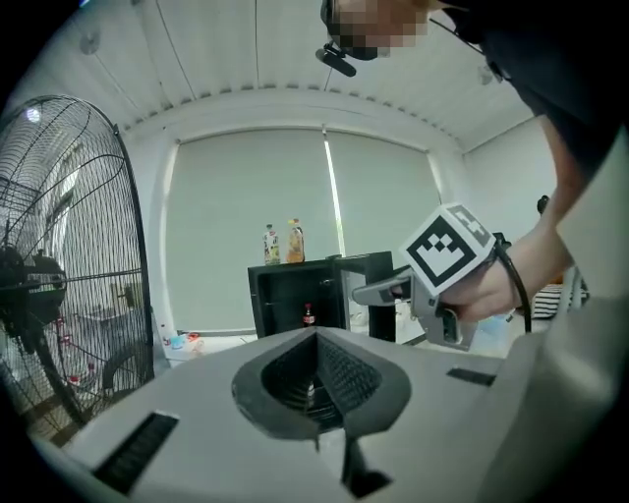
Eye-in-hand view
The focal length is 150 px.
- extra camera distance the spot at pixel (x=384, y=229) compared to the spot at pixel (x=379, y=266): 129 cm.
- lens-to-spot at pixel (x=397, y=141) distance: 162 cm.
- the spot at pixel (x=191, y=273) ↔ the spot at pixel (x=248, y=259) distance: 59 cm.
- the spot at pixel (x=248, y=259) distance from viewpoint: 127 cm.
- nearer to lens (the spot at pixel (x=191, y=273) / the spot at pixel (x=420, y=135)): The spot at pixel (x=191, y=273).
- measured depth of the spot at pixel (x=391, y=185): 158 cm.
